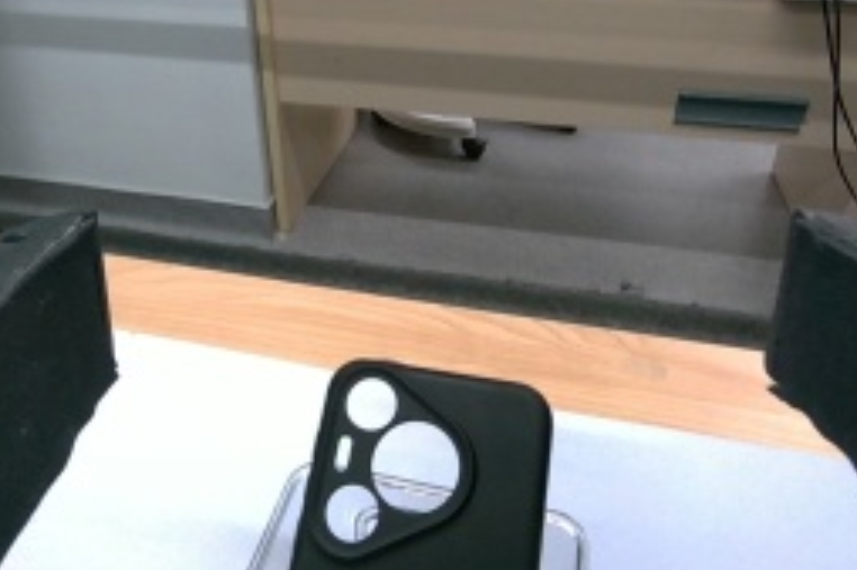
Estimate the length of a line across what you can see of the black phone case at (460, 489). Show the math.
Real size: about 7.6 cm
Edges: (311, 476), (546, 497)
Size in pixels = sqrt((546 - 311)^2 + (497 - 476)^2) = 236 px
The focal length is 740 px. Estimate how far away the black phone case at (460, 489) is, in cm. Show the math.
Distance = focal length * real size / size in pixels = 740 * 7.6 / 236 = 23.8 cm
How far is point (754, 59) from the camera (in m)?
1.253
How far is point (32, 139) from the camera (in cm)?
172.6
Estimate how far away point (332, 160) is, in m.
1.966
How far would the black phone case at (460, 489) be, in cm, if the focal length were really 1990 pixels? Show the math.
Distance = focal length * real size / size in pixels = 1990 * 7.6 / 236 = 64.1 cm
